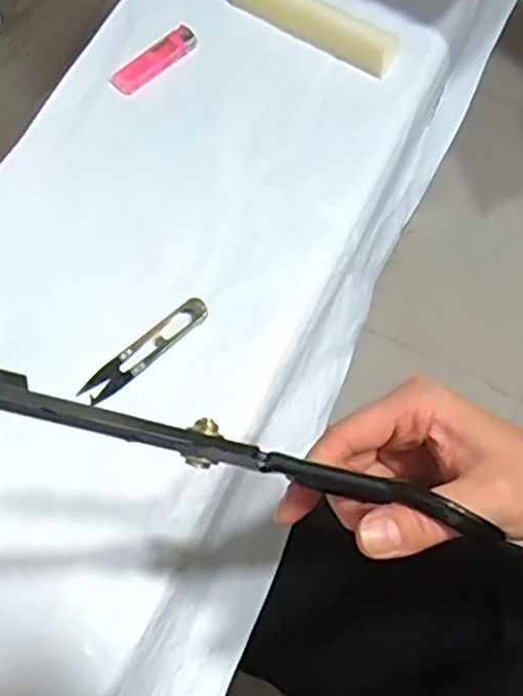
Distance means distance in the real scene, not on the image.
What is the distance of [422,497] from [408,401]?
5.5cm

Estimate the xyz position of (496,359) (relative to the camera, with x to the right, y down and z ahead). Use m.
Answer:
(0.420, 0.021, 1.282)

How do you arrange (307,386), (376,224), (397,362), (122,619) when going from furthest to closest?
(397,362) → (376,224) → (307,386) → (122,619)

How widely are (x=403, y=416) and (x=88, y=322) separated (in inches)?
10.41

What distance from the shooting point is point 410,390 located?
0.321 m

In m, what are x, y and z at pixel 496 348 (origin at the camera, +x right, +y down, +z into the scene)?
(0.423, 0.001, 1.290)

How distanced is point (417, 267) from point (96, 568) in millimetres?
1020

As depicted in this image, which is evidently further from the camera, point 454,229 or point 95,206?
point 454,229

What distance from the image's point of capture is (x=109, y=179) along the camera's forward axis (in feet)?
1.791

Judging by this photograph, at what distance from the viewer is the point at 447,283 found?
4.343 feet

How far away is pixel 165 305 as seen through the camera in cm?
51.9

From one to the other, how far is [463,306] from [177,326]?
0.934 meters

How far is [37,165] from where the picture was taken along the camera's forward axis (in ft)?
1.786

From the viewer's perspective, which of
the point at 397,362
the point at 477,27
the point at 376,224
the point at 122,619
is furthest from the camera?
the point at 397,362

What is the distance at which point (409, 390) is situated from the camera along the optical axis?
12.63 inches

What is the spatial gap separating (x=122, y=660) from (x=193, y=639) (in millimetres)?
62

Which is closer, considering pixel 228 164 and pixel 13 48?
pixel 228 164

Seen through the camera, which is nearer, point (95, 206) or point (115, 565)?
point (115, 565)

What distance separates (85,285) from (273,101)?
0.210 meters

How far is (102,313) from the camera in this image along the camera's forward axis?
1.659 ft

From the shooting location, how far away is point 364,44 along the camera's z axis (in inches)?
22.53

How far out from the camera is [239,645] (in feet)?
1.566

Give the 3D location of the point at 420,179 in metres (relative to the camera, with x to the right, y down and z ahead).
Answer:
(0.134, -0.143, 0.606)
